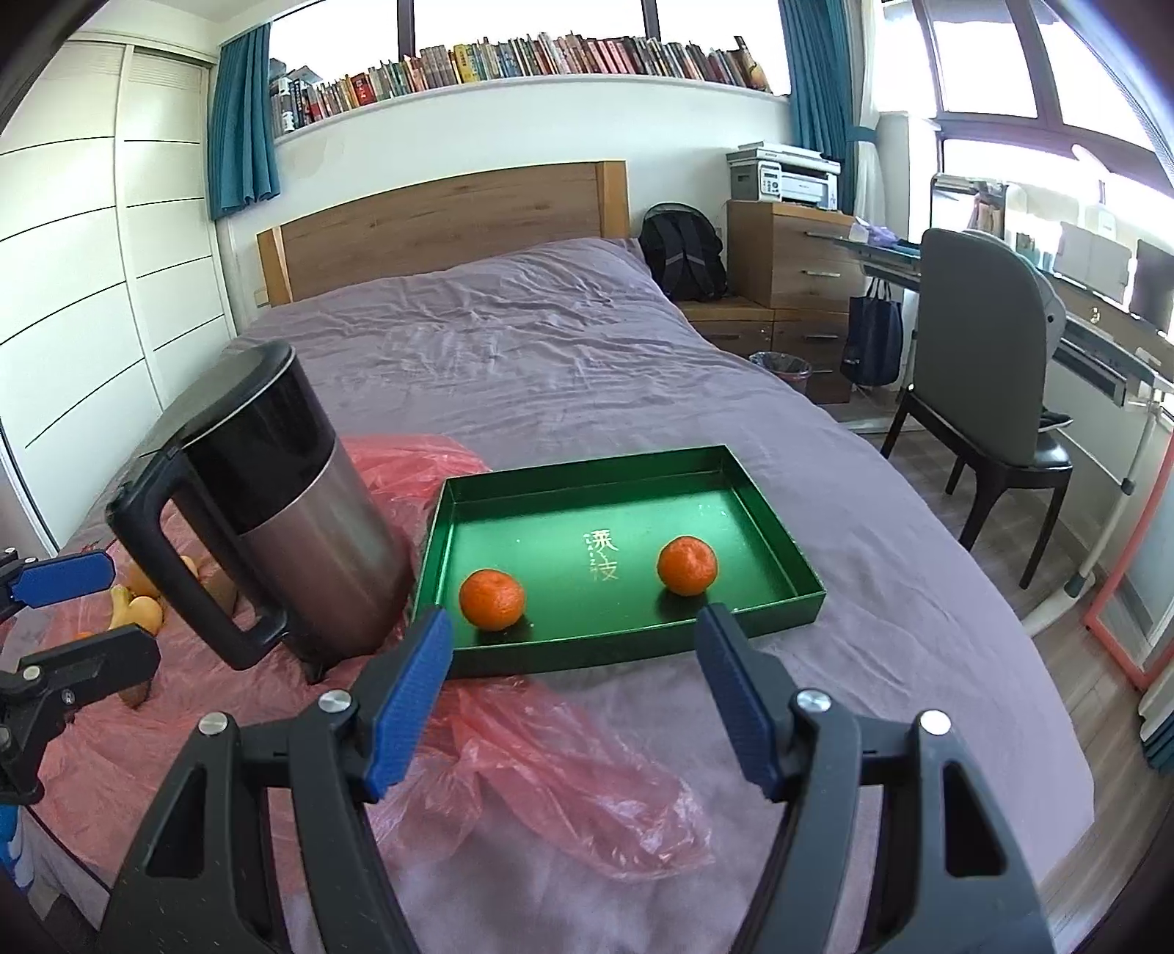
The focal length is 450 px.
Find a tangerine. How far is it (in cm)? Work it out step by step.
Pixel: (687, 564)
Edges: (666, 587), (707, 545)
Span in the image = sqrt((707 - 666)^2 + (587 - 545)^2) = 59 px
True span: about 4.3 cm
Depth = focal length * true span / span in the image = 450 * 4.3 / 59 = 32.8 cm
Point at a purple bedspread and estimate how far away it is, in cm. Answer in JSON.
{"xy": [552, 352], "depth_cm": 82.1}
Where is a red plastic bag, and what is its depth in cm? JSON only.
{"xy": [593, 796], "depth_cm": 19.5}
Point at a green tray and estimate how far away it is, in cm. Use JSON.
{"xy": [580, 531], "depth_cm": 41.2}
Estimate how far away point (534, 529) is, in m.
0.420
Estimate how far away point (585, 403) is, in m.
0.632
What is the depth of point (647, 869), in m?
0.170
